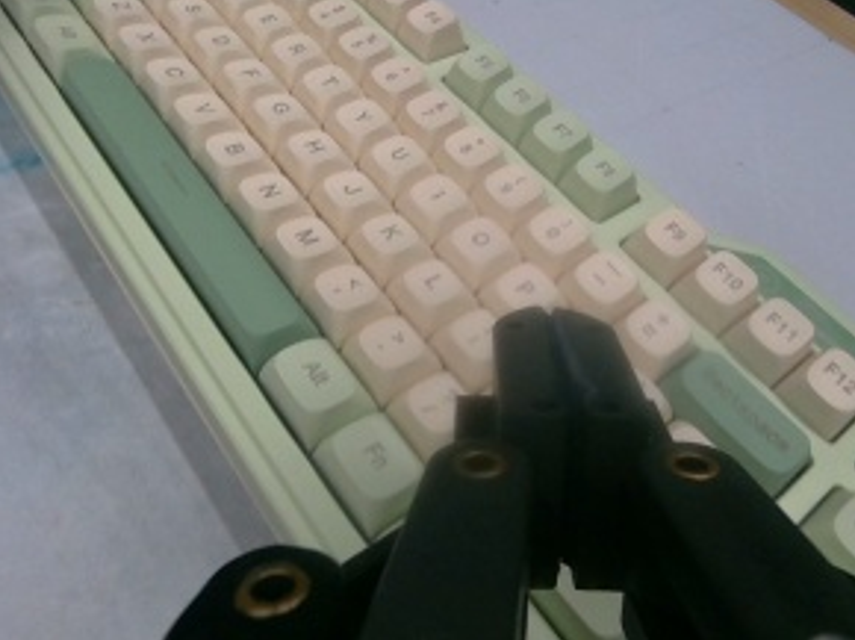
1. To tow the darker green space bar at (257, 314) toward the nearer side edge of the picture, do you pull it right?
no
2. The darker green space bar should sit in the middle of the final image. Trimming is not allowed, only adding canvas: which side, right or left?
left
